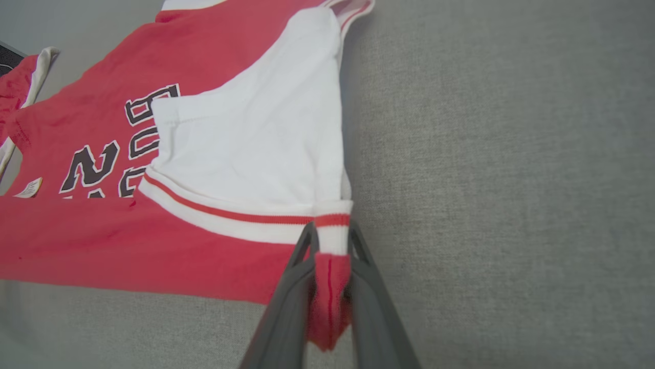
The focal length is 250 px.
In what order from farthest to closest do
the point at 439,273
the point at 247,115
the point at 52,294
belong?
1. the point at 52,294
2. the point at 247,115
3. the point at 439,273

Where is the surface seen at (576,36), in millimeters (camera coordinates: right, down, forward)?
(108, -73, 102)

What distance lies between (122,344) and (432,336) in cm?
20.0

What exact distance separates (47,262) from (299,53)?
0.247 m

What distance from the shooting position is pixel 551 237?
0.304 feet

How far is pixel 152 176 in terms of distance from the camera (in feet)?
0.511

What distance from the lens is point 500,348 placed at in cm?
9.1

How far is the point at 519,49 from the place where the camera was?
0.109 metres

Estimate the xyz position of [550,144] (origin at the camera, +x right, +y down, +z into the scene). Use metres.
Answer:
(0.090, -0.024, 0.098)

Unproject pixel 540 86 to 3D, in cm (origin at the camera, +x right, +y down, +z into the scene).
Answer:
(9.1, -5.0, 10.3)

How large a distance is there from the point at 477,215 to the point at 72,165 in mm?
303

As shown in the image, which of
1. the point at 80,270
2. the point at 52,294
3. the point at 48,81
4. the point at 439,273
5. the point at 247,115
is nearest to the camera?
the point at 439,273

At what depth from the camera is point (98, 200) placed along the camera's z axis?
0.180 metres

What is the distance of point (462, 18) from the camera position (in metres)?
0.121

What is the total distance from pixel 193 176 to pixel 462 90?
14.7 centimetres

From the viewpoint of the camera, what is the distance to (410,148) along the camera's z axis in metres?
0.116

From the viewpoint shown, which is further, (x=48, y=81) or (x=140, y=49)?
(x=48, y=81)

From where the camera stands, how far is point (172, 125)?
0.533 ft

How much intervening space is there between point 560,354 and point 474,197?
63 mm

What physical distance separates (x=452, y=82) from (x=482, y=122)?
2.4cm

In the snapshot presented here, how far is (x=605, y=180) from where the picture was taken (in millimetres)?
91

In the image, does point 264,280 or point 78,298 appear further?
point 78,298

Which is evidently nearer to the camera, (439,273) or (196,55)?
(439,273)
